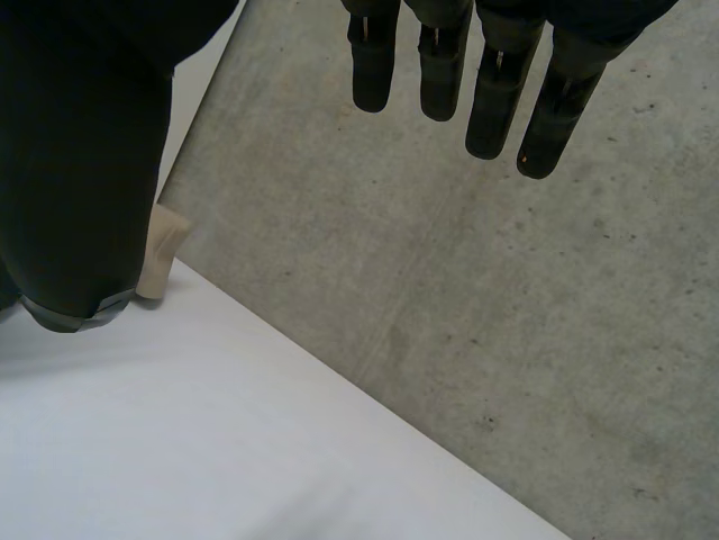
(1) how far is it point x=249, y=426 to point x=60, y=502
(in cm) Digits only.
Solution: 20.4
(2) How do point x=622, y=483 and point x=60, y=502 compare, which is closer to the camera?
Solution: point x=60, y=502
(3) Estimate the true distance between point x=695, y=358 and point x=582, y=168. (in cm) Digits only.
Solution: 29.1
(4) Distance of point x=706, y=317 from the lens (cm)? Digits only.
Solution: 56.4
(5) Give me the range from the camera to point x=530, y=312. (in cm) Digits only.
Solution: 64.8
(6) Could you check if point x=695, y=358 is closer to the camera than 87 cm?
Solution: Yep.
